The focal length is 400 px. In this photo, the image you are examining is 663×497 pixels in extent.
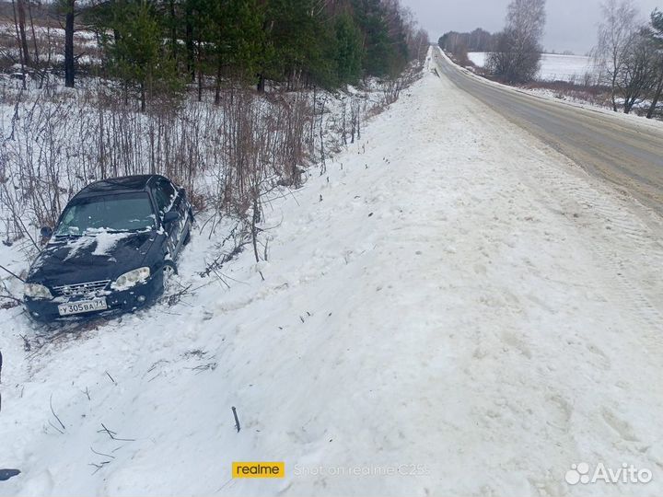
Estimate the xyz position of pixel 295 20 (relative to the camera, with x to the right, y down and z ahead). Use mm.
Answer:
(-1695, -10620, 18625)

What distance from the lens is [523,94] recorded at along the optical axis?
30.7 m

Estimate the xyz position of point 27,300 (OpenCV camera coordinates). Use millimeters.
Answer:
(-3786, 647, 4973)

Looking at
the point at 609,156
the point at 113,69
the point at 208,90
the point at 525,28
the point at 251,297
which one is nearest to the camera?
the point at 251,297

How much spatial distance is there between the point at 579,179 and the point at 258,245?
230 inches

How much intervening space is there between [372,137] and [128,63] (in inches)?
329

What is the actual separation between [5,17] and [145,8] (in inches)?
611

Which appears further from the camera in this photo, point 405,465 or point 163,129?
point 163,129

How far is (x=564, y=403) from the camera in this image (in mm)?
2664

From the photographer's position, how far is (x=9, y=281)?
20.3ft

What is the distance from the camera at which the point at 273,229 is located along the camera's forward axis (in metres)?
7.58

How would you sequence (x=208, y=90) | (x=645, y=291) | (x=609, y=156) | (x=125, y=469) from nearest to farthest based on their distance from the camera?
(x=125, y=469) < (x=645, y=291) < (x=609, y=156) < (x=208, y=90)

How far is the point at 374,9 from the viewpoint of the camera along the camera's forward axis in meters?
34.1

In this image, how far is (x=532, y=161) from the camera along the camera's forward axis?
8422 millimetres

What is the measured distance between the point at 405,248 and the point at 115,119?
8647 millimetres

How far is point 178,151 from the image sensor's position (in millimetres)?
10109

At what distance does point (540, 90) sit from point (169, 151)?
42.5 m

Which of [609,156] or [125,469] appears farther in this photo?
[609,156]

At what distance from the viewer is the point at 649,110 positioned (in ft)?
77.9

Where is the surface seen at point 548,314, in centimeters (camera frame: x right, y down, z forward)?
(193, 59, 356)

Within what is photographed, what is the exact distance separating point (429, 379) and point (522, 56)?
6058 centimetres

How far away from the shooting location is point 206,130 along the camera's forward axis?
36.0 feet

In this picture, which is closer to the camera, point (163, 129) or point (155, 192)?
point (155, 192)
